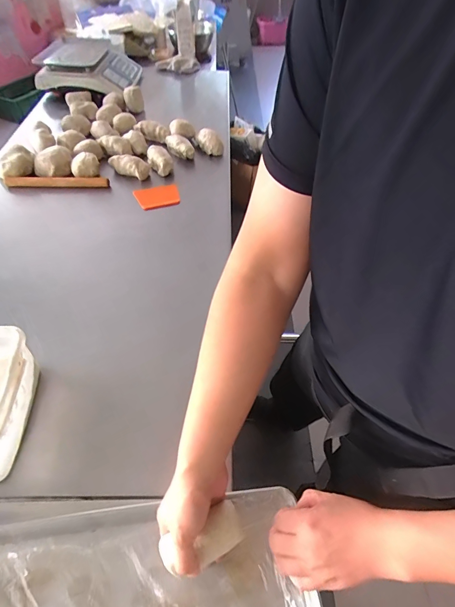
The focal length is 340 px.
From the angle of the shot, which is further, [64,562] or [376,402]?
[64,562]

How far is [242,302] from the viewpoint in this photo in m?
0.365

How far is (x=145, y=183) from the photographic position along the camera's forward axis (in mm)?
1073

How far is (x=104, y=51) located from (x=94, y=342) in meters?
1.441

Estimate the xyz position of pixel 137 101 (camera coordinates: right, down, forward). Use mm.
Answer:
(-367, -823, 1380)

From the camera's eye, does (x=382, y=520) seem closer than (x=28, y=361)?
Yes

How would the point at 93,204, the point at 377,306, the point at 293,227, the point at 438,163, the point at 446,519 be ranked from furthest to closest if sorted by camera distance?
1. the point at 93,204
2. the point at 446,519
3. the point at 293,227
4. the point at 377,306
5. the point at 438,163

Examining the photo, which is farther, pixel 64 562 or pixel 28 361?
pixel 28 361

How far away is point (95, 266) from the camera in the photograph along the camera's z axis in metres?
0.860

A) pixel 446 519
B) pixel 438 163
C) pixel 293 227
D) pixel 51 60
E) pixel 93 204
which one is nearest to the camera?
pixel 438 163

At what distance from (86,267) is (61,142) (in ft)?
1.786

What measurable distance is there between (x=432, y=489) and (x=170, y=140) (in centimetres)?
117.1

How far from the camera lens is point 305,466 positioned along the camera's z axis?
53.81 inches

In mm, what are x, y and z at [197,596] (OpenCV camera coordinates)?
(-40, 390, 449)

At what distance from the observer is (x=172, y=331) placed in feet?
2.488

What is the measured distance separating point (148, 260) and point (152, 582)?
2.233 feet

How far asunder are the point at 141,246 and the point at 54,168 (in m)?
0.402

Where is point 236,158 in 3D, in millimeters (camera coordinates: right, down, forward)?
(58, -907, 2114)

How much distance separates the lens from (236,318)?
1.217 feet

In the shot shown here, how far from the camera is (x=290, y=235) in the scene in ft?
1.066

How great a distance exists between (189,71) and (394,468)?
1903mm

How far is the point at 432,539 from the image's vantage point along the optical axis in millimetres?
355

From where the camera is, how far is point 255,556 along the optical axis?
0.476 metres
